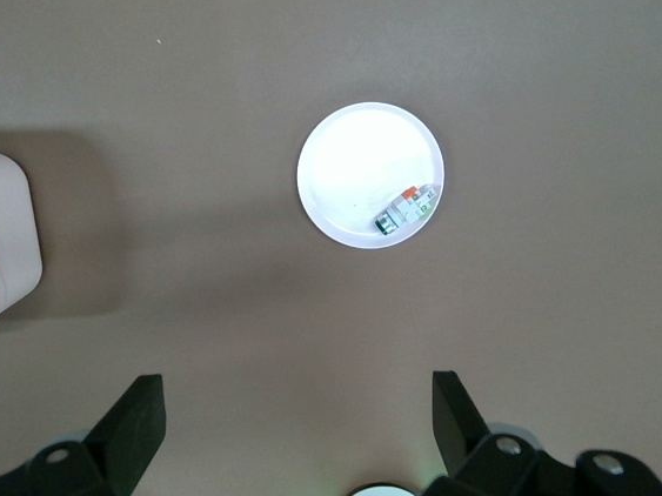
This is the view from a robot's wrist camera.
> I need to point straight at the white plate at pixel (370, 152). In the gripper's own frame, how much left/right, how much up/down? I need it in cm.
6.9 cm right; 9.2 cm up
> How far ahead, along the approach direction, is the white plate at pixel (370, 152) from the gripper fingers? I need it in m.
0.429 m
